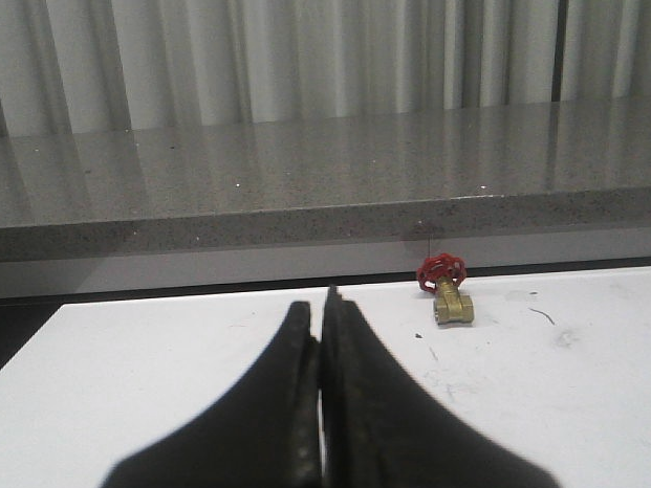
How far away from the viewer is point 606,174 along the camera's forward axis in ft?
1.914

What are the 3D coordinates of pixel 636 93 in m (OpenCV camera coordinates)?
(0.689, -0.333, 1.132)

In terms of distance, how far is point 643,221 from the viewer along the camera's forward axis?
55.4 cm

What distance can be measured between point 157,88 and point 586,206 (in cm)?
91.8

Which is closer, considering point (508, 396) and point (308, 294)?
point (508, 396)

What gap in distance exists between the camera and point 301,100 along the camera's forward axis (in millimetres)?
1144

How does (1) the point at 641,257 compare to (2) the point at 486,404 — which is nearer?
(2) the point at 486,404

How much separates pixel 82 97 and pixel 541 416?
1112 mm

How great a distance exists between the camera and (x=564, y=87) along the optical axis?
1.113 metres

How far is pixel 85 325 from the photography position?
54.4cm

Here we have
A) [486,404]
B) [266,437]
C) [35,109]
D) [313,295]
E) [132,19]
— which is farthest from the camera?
[35,109]

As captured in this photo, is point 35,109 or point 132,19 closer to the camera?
point 132,19

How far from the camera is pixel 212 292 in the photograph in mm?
594

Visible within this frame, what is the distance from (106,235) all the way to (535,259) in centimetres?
48.0

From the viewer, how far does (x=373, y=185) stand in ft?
2.022

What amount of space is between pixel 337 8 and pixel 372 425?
108.2 centimetres

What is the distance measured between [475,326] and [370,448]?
44.7 centimetres

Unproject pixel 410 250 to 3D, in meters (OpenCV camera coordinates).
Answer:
(0.096, 0.008, 0.580)

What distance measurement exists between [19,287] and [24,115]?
709 millimetres

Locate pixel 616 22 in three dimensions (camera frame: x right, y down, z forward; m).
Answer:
(0.614, -0.467, 1.070)

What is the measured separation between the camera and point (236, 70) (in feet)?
3.719

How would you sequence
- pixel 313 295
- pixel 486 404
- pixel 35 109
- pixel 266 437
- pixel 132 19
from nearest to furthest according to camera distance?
pixel 266 437 < pixel 486 404 < pixel 313 295 < pixel 132 19 < pixel 35 109

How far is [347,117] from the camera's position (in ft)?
3.650
